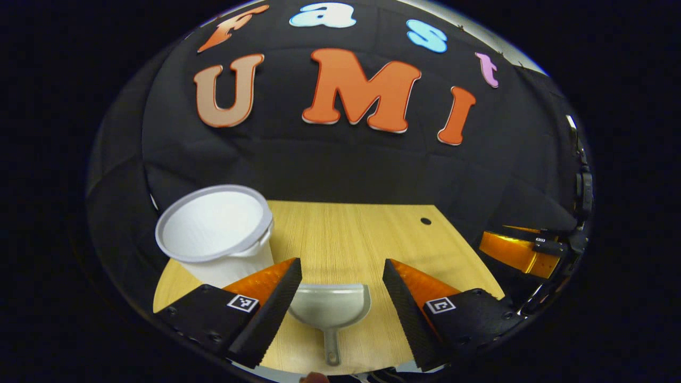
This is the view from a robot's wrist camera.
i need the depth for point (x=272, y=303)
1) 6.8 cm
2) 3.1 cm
1
